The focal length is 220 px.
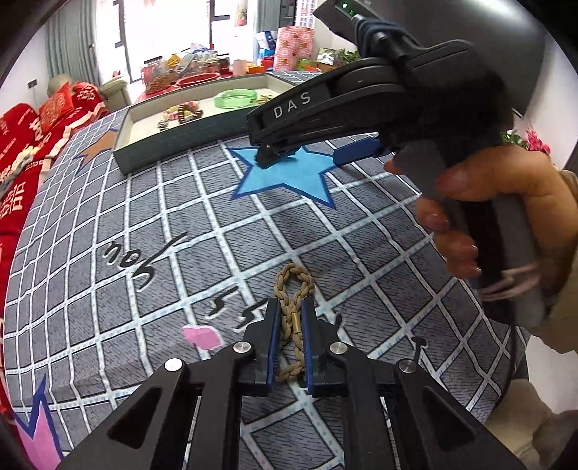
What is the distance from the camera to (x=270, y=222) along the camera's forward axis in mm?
170

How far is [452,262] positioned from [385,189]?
0.130 meters

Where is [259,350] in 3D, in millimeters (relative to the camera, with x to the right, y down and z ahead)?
(-12, 39, 77)

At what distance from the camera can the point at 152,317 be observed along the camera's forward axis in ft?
0.391

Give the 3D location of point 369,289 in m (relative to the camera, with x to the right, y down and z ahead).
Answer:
(0.052, 0.028, 0.142)

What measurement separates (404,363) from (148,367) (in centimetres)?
13.5

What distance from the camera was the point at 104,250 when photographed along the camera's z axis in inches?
5.58

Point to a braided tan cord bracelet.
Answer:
(293,318)

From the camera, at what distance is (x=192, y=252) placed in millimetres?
148

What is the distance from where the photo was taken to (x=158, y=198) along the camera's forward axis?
0.178 meters

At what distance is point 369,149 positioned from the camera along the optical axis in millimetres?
182

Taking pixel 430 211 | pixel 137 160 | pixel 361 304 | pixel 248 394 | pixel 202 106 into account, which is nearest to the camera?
pixel 248 394

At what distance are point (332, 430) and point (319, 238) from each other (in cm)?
12.9

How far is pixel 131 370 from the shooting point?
0.315 ft

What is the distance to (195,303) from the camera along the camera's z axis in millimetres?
128

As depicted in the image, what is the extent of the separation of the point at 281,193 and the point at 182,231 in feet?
0.292

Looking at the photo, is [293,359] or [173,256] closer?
[293,359]

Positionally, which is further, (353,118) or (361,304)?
(361,304)
